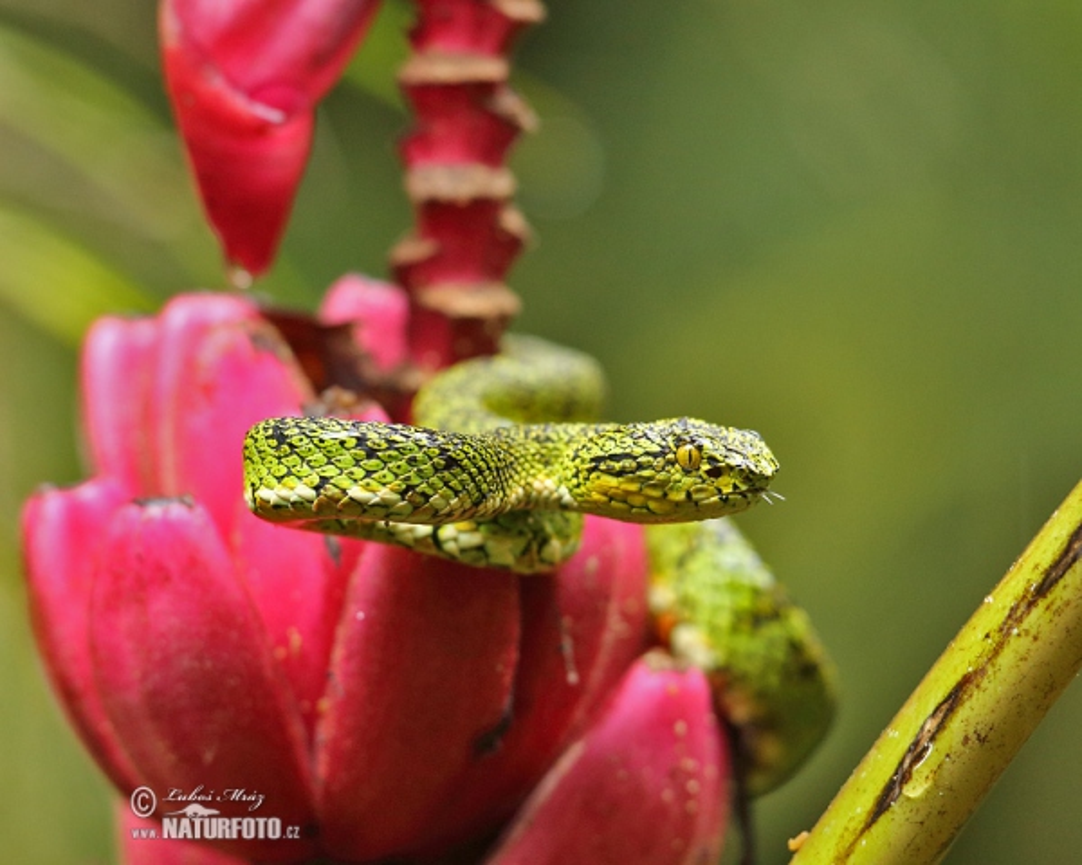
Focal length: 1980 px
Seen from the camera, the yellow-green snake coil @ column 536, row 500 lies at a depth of 30 centimeters.
